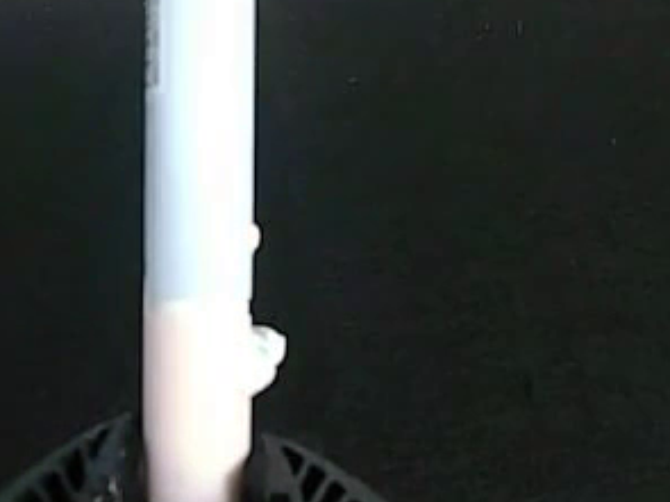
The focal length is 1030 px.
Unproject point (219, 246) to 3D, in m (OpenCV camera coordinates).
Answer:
(-0.015, -0.001, 0.135)

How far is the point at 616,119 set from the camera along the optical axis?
0.424 m

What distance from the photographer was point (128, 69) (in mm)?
427

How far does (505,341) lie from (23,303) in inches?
7.13

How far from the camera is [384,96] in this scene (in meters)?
0.426

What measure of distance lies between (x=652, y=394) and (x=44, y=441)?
21.8cm

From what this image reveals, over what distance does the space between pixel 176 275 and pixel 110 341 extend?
25.5 centimetres

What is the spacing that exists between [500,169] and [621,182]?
0.148 feet

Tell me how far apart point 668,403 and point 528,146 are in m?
0.111

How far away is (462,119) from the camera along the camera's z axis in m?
0.423

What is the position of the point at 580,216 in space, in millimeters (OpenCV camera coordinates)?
(92, -13, 407)

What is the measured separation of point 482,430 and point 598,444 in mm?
40

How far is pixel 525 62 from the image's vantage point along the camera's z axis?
0.434 m

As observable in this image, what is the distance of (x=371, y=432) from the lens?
0.370 m

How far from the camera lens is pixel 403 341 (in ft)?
1.260

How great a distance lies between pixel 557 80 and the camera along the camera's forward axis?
43.1cm

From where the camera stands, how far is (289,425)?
1.213 feet

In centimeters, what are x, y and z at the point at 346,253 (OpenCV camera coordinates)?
(0.4, 0.1, 39.8)
